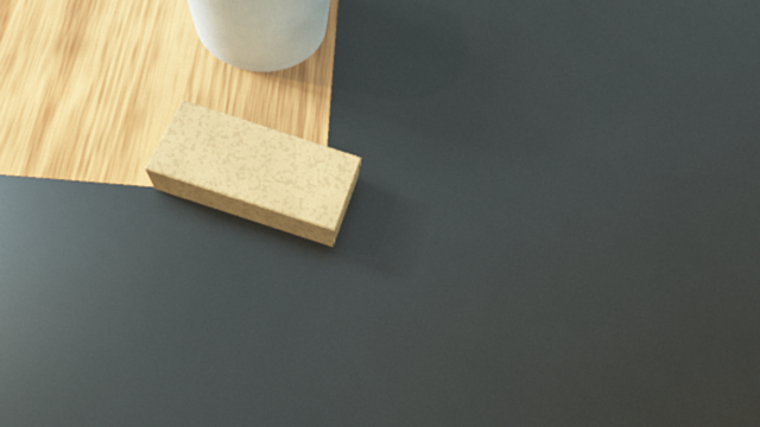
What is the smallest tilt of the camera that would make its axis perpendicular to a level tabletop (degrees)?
25

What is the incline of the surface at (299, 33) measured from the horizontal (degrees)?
87

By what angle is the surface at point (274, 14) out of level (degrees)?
88

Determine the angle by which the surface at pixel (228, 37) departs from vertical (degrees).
3

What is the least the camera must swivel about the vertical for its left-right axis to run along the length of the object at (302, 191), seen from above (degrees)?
17

